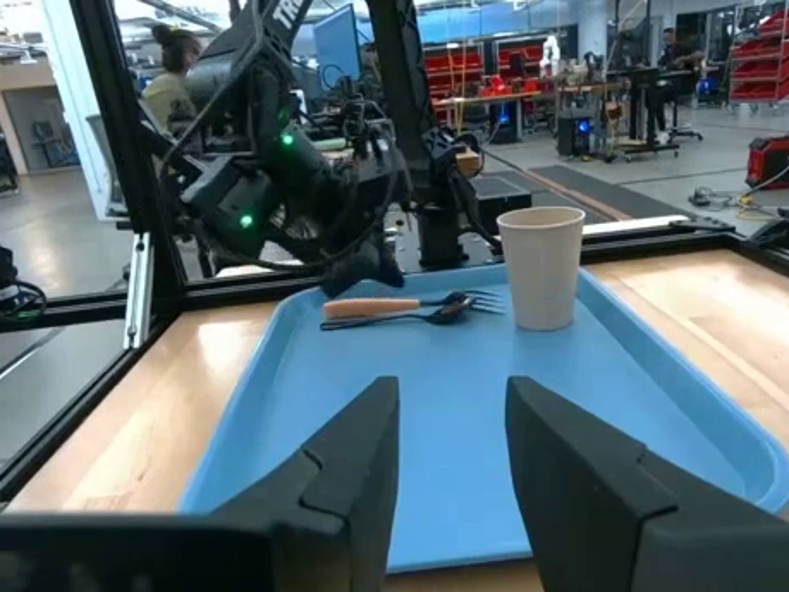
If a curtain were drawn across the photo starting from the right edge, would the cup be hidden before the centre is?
Yes.

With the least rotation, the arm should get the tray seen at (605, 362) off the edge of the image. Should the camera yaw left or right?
Left.

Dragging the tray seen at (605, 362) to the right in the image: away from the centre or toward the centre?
Away from the centre.

